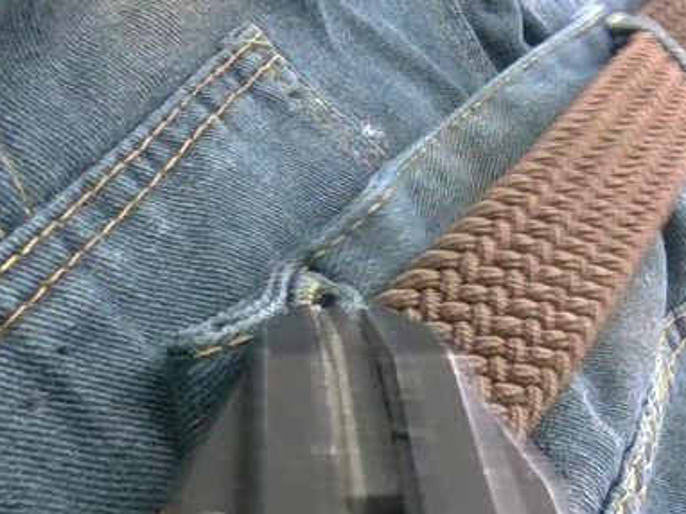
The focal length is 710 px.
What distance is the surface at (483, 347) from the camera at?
9.6 centimeters
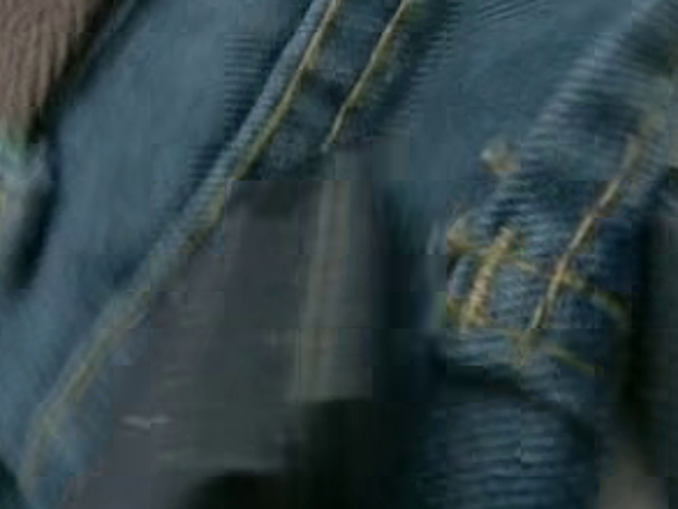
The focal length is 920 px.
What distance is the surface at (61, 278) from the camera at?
10.1 centimeters
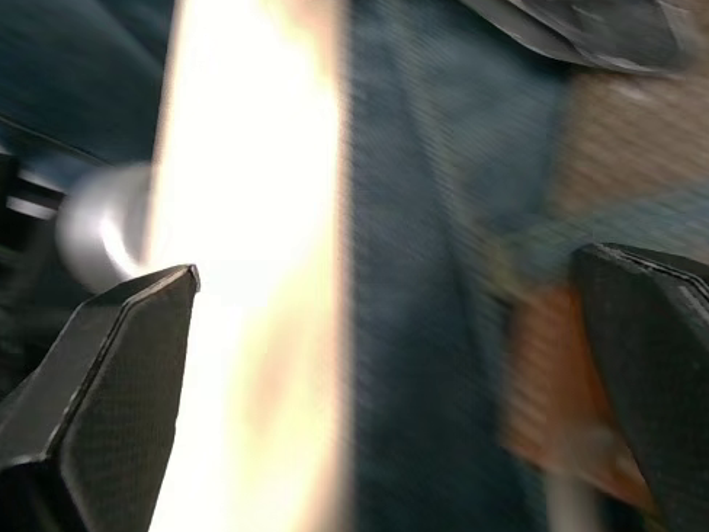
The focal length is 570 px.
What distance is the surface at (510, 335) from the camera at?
10.6 centimeters
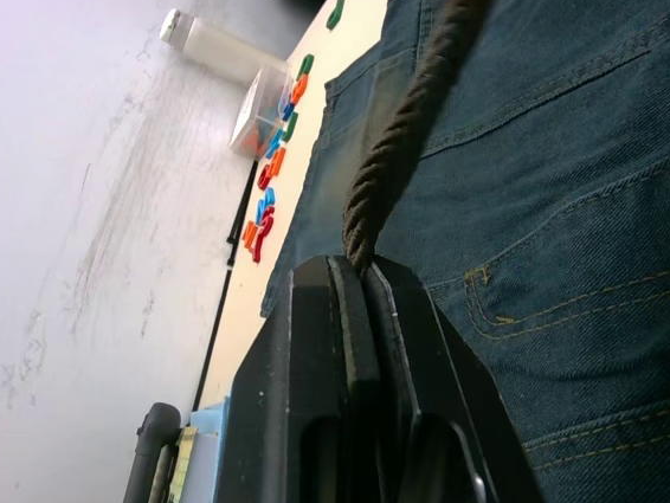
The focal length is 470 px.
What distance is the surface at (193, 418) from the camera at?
60.9 centimeters
